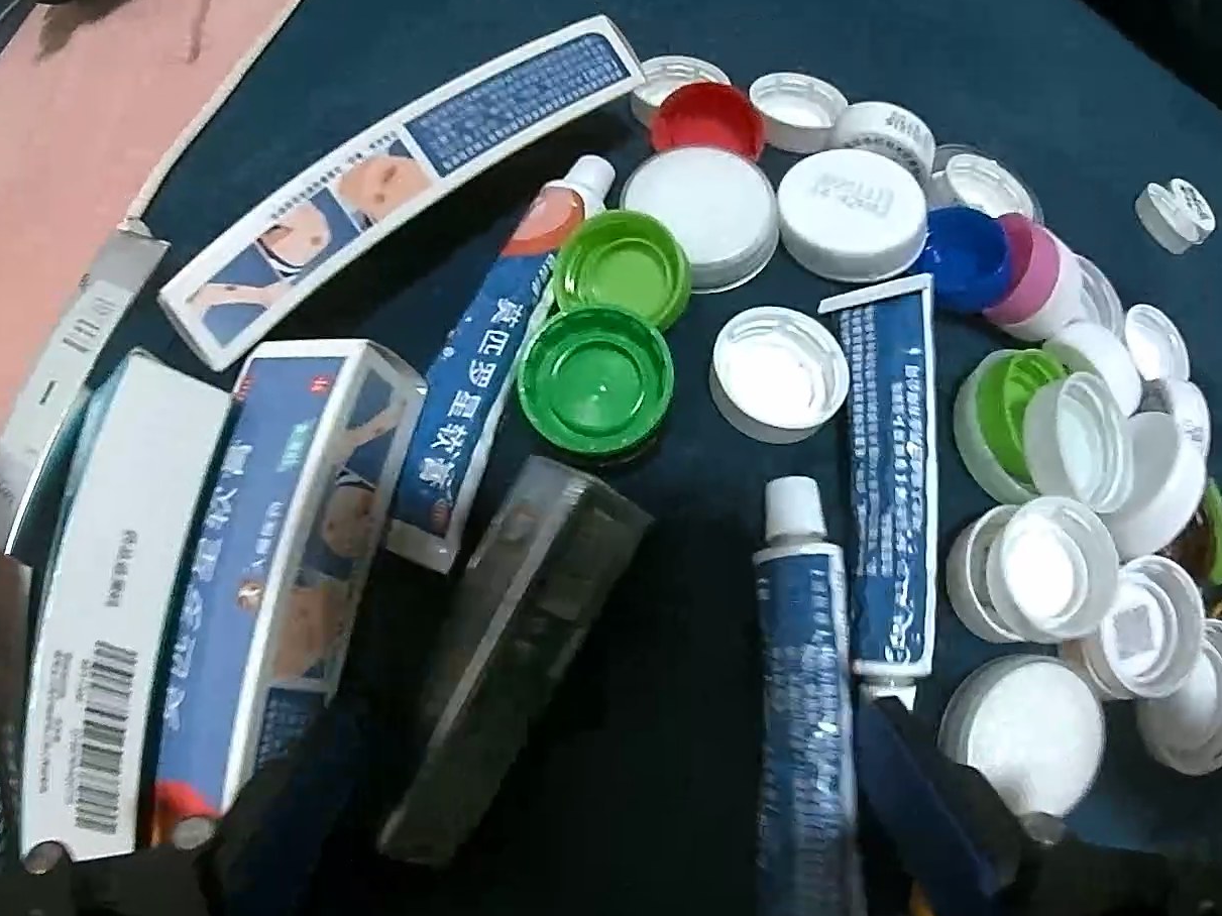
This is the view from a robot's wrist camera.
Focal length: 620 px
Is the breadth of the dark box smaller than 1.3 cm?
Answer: no
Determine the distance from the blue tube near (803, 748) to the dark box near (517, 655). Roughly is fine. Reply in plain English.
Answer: The distance is about 6 cm.
